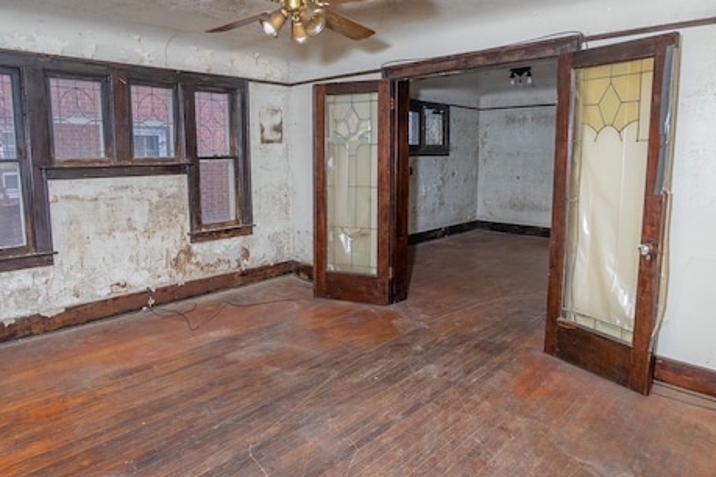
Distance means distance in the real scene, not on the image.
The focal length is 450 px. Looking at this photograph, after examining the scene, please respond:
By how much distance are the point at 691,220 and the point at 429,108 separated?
5161 mm

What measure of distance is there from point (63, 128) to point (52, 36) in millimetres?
739

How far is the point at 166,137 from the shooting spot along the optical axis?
4.29 meters

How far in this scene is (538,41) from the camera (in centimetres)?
325

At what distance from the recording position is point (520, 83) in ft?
22.3

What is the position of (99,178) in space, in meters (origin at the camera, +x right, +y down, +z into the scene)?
(-2.30, -0.54, 3.86)

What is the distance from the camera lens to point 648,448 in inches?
95.1

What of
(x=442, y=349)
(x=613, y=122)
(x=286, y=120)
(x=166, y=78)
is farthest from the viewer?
(x=286, y=120)

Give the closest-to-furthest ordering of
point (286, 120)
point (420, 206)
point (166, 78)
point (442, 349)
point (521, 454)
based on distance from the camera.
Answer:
point (521, 454) → point (442, 349) → point (166, 78) → point (286, 120) → point (420, 206)

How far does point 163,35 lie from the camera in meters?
3.86

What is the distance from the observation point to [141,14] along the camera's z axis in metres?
3.29

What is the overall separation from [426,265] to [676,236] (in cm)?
340

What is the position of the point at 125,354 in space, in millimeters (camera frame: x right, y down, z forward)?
(-1762, 868, 3393)

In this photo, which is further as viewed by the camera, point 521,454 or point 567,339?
point 567,339

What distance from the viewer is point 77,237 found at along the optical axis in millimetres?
3822

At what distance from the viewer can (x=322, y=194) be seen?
451 centimetres

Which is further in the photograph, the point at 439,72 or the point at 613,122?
the point at 439,72

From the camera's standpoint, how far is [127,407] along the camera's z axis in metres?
2.69

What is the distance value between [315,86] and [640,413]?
3.68 m

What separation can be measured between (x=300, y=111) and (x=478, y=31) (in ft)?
7.50

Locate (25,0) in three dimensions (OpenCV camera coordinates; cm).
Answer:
(-230, -165, 291)

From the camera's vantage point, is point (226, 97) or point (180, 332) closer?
point (180, 332)

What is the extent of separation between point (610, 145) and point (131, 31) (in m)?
3.95
